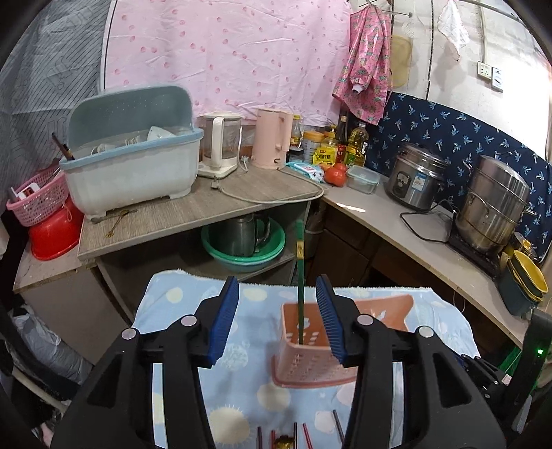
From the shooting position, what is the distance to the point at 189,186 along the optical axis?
22.52 inches

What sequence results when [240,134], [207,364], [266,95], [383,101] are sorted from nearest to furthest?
[207,364] → [240,134] → [266,95] → [383,101]

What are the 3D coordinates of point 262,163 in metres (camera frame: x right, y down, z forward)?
(-0.058, -0.251, 0.848)

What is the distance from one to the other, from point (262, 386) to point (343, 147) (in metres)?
1.074

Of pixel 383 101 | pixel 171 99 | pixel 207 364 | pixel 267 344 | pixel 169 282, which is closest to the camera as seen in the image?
pixel 207 364

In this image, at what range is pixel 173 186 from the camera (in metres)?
0.527

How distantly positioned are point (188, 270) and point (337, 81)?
115.8cm

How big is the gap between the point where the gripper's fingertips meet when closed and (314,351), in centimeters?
11.6

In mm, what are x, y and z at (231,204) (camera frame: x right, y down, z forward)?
(-124, -56, 578)

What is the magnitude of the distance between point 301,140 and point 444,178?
80.5 cm

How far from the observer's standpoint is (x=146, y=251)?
0.790 metres

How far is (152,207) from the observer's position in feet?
1.667

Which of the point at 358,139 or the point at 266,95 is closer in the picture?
the point at 266,95

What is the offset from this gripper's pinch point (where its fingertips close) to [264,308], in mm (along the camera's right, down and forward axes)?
(-22, 115, 226)

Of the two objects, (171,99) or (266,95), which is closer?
(171,99)

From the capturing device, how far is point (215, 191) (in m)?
0.629

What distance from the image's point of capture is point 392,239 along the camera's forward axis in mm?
591

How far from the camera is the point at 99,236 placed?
14.82 inches

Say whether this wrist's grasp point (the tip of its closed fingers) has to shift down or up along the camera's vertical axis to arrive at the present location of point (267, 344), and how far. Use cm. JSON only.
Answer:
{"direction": "down", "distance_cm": 16.5}

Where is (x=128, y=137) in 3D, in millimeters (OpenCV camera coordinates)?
(-483, -281, 525)

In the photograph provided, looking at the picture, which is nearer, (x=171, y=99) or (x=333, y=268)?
(x=171, y=99)

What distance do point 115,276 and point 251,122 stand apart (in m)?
0.795

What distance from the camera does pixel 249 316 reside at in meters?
0.342

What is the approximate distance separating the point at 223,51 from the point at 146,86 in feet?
1.142

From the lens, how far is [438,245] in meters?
0.595

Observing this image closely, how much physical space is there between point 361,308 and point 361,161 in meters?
0.937

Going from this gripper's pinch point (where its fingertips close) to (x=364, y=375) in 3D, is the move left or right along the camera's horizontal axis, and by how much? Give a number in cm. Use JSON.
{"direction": "right", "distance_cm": 2.7}
